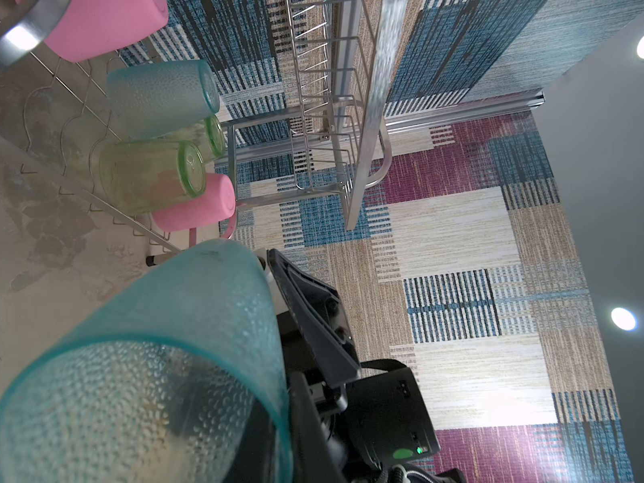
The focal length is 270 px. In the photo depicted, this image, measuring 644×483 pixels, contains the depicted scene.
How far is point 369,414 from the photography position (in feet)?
0.735

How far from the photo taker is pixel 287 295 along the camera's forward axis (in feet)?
0.484

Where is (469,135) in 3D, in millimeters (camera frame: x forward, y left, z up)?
(838, -413, 289)

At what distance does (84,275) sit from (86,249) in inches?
1.14

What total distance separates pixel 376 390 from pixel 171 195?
0.272 meters

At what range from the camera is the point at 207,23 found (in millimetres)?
411

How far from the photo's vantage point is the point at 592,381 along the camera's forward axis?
764mm

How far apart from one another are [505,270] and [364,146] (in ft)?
2.393

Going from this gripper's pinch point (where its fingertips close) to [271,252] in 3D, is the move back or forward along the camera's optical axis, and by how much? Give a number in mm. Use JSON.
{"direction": "forward", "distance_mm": 58}

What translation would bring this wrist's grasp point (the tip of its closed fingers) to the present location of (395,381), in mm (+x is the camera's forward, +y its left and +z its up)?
(140, -72, -58)

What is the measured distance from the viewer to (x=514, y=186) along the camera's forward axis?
818mm

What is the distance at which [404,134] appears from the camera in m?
0.839

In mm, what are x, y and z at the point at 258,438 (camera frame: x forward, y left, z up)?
(65, 16, -44)

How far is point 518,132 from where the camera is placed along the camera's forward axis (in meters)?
0.838

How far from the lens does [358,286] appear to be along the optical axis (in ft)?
2.588

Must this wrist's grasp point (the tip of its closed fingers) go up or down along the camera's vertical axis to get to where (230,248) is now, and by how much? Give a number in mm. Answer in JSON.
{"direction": "up", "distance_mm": 45}

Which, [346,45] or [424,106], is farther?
[424,106]

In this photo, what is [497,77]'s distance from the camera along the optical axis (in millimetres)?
726

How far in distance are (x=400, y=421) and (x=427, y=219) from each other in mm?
659

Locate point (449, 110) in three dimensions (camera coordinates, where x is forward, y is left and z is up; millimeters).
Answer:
(819, -352, 350)

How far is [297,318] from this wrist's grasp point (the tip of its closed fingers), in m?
0.055

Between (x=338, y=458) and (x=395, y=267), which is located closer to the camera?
(x=338, y=458)

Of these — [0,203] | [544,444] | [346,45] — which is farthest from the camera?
[544,444]

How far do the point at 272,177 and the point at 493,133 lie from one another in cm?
64.4

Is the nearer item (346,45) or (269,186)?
(346,45)

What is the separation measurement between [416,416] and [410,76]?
654 mm

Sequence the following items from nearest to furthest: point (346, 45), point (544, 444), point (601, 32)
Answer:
point (346, 45) → point (601, 32) → point (544, 444)
